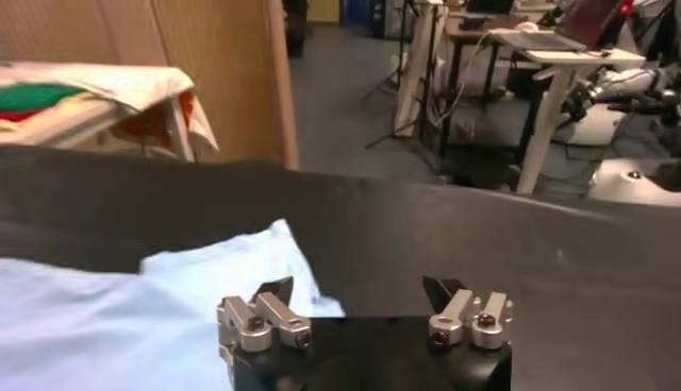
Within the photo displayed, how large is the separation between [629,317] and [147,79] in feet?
3.889

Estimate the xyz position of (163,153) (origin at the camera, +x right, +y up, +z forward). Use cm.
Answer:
(-63.7, 16.8, 123.8)

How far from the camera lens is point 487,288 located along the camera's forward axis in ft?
1.158

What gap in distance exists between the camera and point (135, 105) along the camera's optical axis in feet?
2.976

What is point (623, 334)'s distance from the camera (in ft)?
1.012

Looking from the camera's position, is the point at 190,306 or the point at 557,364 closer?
the point at 557,364

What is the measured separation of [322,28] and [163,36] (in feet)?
17.947

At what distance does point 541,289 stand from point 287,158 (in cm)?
143.9

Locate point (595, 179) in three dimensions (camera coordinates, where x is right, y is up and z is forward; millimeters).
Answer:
(1196, 104, 1642)

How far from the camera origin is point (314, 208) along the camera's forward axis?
468 mm

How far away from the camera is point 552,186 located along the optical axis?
200.2 cm

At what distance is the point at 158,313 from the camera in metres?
0.325

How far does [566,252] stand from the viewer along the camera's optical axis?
0.393 meters

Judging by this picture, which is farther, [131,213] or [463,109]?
[463,109]

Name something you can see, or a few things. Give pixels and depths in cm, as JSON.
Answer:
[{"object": "shirt", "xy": [128, 307], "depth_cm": 32.9}]

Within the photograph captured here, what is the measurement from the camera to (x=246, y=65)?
5.872 feet

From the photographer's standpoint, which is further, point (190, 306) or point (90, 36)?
point (90, 36)

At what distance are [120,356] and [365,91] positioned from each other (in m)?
3.460
